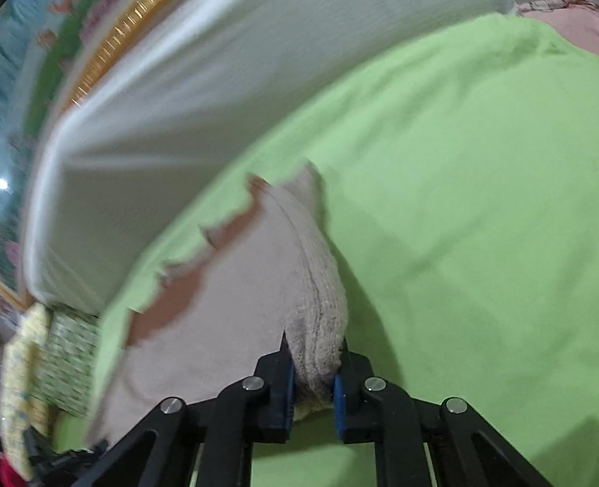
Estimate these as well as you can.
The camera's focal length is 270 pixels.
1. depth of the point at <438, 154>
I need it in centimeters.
Looks like 19.8 centimeters.
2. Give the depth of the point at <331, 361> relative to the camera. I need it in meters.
It's about 0.089 meters away.
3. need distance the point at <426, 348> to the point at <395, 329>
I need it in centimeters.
roughly 2.4 centimeters
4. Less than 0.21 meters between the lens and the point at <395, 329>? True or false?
True
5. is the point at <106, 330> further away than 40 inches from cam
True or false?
False
